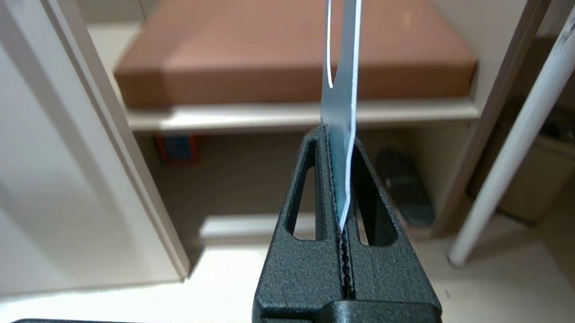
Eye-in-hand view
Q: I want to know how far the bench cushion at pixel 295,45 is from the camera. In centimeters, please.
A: roughly 67.0 centimeters
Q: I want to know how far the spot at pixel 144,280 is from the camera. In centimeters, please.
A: roughly 83.9 centimeters
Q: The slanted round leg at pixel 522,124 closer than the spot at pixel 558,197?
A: yes
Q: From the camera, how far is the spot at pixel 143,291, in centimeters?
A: roughly 85.9 centimeters
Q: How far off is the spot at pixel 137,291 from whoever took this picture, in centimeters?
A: roughly 85.9 centimeters
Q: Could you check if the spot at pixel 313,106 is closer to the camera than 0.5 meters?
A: no
